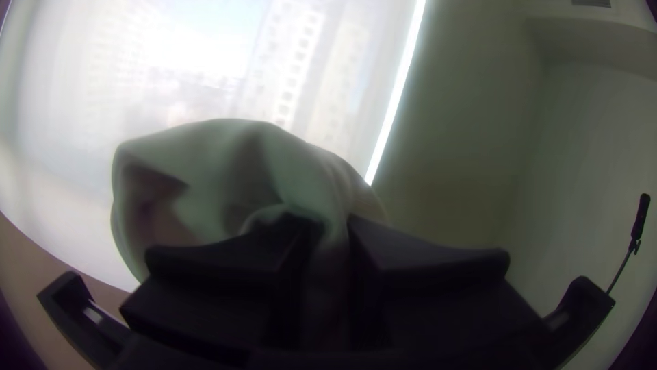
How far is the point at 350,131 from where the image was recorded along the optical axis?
0.617 metres

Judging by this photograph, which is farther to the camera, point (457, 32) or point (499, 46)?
point (457, 32)

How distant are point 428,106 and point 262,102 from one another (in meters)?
0.404

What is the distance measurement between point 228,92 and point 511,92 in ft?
2.079

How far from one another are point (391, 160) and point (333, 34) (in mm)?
360

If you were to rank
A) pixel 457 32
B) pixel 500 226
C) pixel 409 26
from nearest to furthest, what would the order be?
1. pixel 500 226
2. pixel 457 32
3. pixel 409 26

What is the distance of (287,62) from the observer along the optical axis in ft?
1.720

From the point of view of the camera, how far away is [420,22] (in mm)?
553

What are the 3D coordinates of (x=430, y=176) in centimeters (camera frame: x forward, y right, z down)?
(52.0, 24.0, 4.6)

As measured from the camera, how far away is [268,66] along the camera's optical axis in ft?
1.685

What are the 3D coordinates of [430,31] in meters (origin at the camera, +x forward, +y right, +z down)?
(0.529, 0.273, -0.341)

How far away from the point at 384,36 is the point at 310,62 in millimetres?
221

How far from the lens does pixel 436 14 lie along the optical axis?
0.511 metres

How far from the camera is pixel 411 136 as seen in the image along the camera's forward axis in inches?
22.43

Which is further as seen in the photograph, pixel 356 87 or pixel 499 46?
pixel 356 87

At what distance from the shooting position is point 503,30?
37.0 centimetres

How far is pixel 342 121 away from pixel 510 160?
416 millimetres

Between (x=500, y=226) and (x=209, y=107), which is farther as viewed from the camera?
(x=209, y=107)

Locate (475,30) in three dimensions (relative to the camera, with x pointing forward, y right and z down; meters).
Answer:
(0.428, 0.354, -0.307)

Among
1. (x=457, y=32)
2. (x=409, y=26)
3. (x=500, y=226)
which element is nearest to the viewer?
(x=500, y=226)

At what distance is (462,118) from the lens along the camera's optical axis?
0.466 meters

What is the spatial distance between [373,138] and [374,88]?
13.5cm

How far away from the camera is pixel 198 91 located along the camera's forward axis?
47.9 cm
